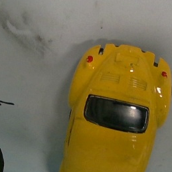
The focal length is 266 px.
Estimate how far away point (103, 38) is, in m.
0.124
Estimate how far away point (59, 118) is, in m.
0.150
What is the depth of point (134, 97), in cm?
10.6
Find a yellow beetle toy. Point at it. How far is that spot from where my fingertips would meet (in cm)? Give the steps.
Where the fingertips would meet: at (104, 150), depth: about 10.2 cm
Yellow beetle toy: at (115, 131), depth: about 10.7 cm
Forward = object depth - fingertip depth = 10.7 - 10.2 = 0.5 cm
Right of the fingertips: about 0.5 cm
Down from the fingertips: about -0.6 cm
Distance = sqrt(forward^2 + right^2 + down^2) = sqrt(0.5^2 + 0.5^2 + (-0.6)^2) = 0.9 cm
